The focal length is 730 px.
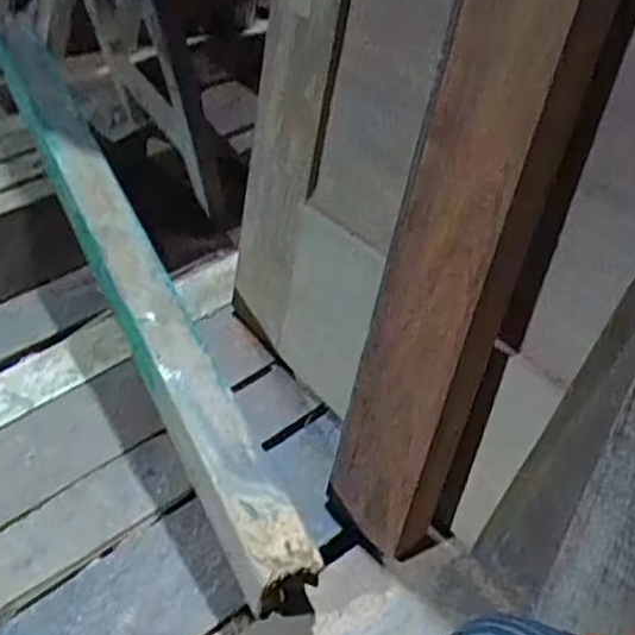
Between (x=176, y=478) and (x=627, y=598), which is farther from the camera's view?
(x=176, y=478)

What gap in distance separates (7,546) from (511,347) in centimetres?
52.1

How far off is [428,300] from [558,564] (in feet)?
0.710

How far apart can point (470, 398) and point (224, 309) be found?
433 mm

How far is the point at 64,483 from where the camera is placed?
30.62 inches

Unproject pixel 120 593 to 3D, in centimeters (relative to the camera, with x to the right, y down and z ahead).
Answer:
(-18.2, 25.6, 67.7)

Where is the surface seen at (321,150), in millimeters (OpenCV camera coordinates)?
(4, -178, 781)

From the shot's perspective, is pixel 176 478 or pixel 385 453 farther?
pixel 176 478

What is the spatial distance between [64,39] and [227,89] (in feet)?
1.101

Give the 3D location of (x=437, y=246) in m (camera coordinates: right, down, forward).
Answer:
(0.091, -0.054, 0.562)

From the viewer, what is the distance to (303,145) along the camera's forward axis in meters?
0.782

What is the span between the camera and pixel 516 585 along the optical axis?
604mm

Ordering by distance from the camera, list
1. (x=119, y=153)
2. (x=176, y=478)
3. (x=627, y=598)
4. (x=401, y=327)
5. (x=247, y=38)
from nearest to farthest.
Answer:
(x=627, y=598) → (x=401, y=327) → (x=176, y=478) → (x=119, y=153) → (x=247, y=38)

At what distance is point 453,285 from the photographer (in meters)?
0.556

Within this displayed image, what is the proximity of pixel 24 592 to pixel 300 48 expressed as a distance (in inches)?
23.56

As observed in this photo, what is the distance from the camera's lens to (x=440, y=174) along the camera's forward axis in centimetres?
53.2

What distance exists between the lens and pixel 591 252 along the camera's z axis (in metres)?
0.549

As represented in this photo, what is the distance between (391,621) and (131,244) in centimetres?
47.0

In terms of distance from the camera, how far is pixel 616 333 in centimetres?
49.1

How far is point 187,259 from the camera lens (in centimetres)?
106.3

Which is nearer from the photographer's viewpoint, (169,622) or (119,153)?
(169,622)

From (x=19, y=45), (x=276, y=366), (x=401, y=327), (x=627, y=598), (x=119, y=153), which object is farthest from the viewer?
(x=119, y=153)

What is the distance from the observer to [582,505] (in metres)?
0.505
